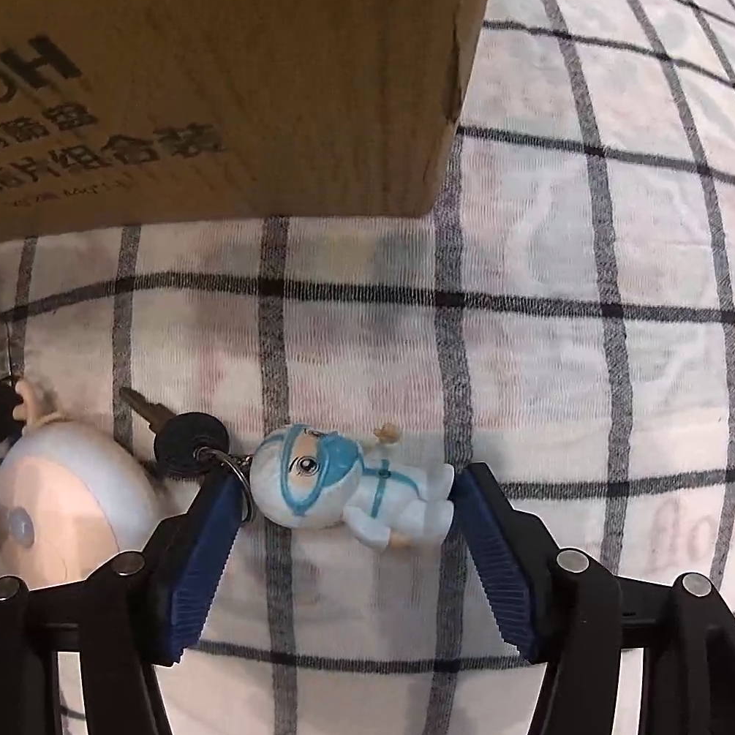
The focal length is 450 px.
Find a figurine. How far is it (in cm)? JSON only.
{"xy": [309, 476], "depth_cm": 9.5}
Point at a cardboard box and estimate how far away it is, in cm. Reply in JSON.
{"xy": [25, 113], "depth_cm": 6.1}
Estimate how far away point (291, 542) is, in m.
0.12
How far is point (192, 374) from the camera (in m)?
0.13
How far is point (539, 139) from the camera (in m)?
0.13
